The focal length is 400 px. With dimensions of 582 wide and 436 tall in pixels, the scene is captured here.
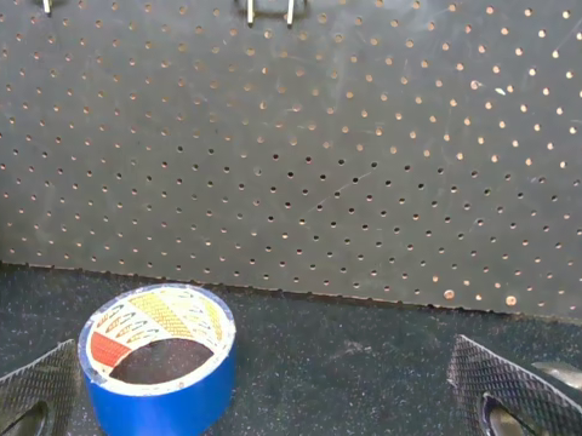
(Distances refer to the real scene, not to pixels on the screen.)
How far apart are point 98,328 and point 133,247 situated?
4.80 inches

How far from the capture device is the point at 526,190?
1.040 ft

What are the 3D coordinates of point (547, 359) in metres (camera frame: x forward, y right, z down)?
(0.310, 0.193, 0.107)

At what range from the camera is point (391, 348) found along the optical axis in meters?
0.31

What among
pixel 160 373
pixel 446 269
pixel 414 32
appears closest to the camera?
pixel 160 373

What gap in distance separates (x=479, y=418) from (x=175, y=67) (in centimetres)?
29.5

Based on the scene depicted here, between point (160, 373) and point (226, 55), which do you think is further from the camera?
point (226, 55)

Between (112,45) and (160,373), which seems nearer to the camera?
(160,373)

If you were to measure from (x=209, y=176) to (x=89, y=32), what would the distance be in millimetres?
142

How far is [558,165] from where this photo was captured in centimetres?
31.1

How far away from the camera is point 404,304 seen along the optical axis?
1.151 feet

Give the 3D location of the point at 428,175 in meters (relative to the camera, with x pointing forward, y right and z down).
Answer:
(0.316, 0.106, -0.033)

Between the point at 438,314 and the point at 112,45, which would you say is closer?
the point at 112,45

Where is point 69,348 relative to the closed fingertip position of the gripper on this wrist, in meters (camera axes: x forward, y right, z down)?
(-0.011, -0.045, -0.001)

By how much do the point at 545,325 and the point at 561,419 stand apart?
32.7cm

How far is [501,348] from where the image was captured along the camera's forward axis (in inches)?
12.44

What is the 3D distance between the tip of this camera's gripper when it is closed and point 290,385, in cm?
18.8

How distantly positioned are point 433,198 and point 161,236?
0.23 metres

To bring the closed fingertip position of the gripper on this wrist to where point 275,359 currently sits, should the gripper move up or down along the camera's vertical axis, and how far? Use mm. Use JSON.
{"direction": "down", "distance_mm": 71}

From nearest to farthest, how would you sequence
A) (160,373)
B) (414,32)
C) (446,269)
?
(160,373) → (414,32) → (446,269)

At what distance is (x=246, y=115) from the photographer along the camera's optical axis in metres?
0.31

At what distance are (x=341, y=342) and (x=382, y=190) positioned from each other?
123mm

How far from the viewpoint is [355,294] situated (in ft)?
1.14

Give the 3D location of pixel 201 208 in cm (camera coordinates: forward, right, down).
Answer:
(33.3, -7.6, -0.8)

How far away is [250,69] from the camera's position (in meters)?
0.30

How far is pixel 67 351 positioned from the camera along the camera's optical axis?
0.09m

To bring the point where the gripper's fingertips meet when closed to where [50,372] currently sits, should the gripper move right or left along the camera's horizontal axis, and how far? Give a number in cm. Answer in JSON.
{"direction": "left", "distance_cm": 4.5}
